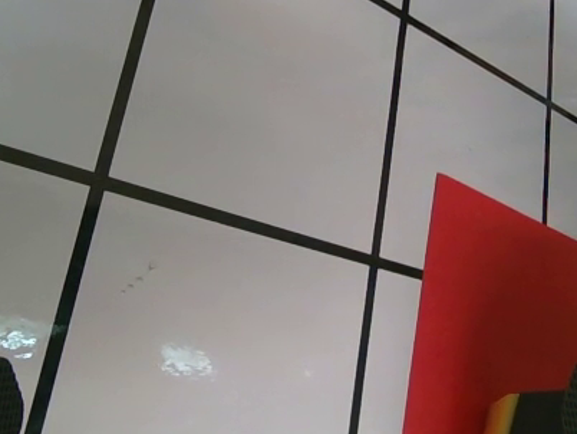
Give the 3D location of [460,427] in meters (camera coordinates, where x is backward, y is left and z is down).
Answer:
(-0.219, -0.065, 0.079)

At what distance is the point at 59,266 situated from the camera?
14.4 cm

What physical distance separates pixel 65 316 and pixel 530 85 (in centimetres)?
23.0

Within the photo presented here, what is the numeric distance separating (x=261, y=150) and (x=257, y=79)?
0.076 ft

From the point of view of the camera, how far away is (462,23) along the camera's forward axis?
0.802 feet

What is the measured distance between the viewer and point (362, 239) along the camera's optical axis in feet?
0.66

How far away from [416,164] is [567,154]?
10.8 cm

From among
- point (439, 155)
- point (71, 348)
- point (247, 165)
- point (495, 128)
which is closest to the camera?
point (71, 348)

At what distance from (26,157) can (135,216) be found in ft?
0.10

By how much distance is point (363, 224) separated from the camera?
0.20 metres

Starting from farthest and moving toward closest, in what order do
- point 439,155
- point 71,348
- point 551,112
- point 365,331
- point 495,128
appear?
point 551,112 → point 495,128 → point 439,155 → point 365,331 → point 71,348

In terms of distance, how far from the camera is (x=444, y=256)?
22.3 cm

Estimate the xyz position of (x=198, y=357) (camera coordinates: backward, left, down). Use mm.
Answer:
(-163, 25, 39)

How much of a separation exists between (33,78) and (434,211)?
0.491 feet

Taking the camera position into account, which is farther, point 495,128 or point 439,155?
point 495,128

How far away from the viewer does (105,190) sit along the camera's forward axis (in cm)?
15.2

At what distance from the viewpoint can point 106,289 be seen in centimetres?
15.0

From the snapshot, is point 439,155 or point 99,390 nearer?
point 99,390

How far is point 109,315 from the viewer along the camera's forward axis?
0.15 metres

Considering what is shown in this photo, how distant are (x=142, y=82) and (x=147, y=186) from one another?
30 millimetres

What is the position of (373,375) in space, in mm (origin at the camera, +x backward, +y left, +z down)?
(-198, -29, 54)

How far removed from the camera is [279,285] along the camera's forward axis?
0.590ft

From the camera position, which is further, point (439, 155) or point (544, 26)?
point (544, 26)
